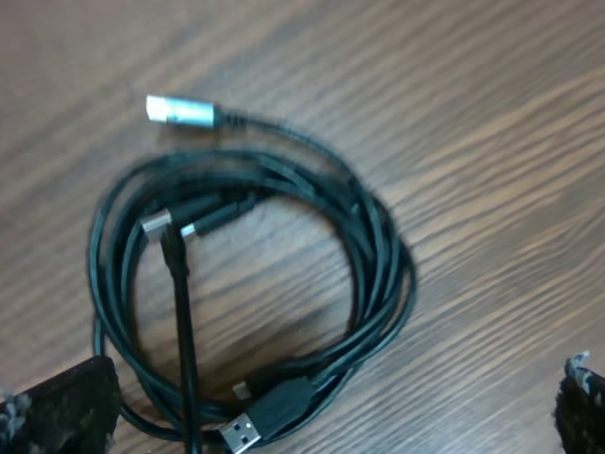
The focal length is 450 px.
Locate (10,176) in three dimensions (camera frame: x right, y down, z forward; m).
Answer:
(-0.137, -0.024, 0.225)

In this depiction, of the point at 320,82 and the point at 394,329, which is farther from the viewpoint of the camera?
the point at 320,82

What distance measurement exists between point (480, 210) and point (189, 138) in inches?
6.12

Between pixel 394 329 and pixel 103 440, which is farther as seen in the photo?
pixel 394 329

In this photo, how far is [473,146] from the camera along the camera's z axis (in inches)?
9.42

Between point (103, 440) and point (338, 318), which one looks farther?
point (338, 318)

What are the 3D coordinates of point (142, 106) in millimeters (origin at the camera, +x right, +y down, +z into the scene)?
(-79, -60, 232)

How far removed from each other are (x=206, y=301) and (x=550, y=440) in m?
0.190

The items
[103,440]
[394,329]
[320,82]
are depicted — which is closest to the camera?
[103,440]

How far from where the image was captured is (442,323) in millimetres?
227

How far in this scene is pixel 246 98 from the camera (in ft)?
0.773

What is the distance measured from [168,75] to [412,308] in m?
0.170

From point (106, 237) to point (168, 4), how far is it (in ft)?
0.404

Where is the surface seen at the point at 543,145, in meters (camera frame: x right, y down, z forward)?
(0.135, -0.046, 0.242)

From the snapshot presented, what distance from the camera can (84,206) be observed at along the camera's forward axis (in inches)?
8.85

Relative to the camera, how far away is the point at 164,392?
0.204 m

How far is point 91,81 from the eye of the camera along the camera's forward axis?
23.2 centimetres

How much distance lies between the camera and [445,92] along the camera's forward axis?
24.2cm

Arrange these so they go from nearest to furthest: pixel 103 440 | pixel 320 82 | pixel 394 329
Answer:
pixel 103 440, pixel 394 329, pixel 320 82

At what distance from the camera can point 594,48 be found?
251mm

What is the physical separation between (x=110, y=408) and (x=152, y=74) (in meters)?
0.182

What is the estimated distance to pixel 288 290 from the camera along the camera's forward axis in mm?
225

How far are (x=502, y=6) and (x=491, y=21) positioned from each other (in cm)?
1.3
